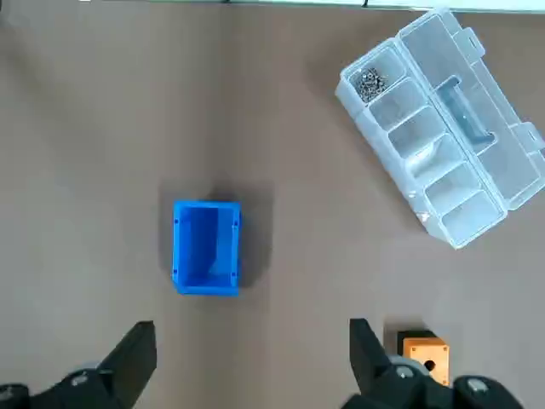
**Can you tell how far point (8, 145) is from the camera, in metres? Number only.**
0.636

**How far apart, point to point, are point (338, 188) and point (149, 336), in metres? Number only.**
0.545

**Please tell me the depth of point (172, 57) as seen from the camera. In metres, please. Number only.**
0.626

**At what distance from the camera does the storage box at (205, 247) appear, in metres? Number only.**
0.646

**Can you tell how far point (60, 334) is from the camera, in metres? Number only.**
0.656

**Which one is closer up, point (338, 188) or point (149, 336)?**
point (149, 336)

